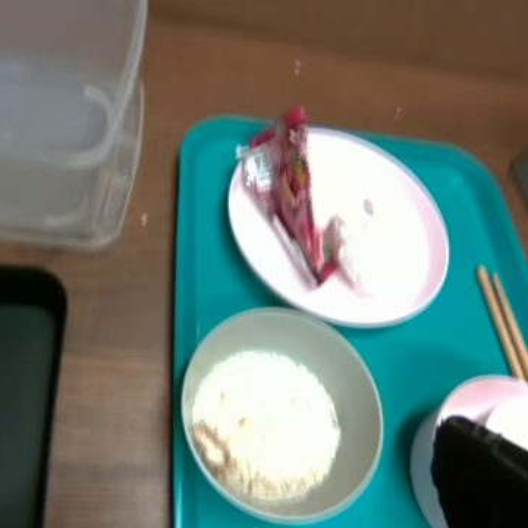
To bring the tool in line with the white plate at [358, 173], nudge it right.
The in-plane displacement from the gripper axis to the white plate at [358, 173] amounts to 13.3 cm right and 4.1 cm down.
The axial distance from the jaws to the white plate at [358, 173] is 34.7 cm.
